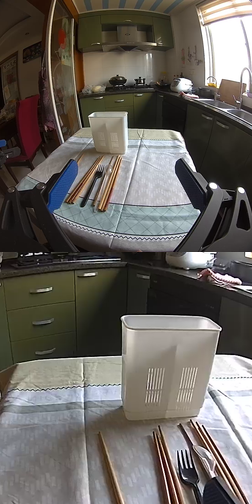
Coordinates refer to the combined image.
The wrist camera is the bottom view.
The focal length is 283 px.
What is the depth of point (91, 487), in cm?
34.5
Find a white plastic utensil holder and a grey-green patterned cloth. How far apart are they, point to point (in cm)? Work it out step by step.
White plastic utensil holder: pixel (170, 368), depth ≈ 39.9 cm
Grey-green patterned cloth: pixel (42, 468), depth ≈ 37.3 cm
Difference in the image plane ≈ 23.1 cm
Depth difference = 39.9 - 37.3 = 2.6 cm
Total distance = √(difference in the image plane² + depth difference²) = √(23.1² + 2.6²) = 23.2 cm
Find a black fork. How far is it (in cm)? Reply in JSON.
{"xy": [195, 496], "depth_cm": 32.0}
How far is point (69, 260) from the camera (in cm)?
173.9
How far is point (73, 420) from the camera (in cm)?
46.0
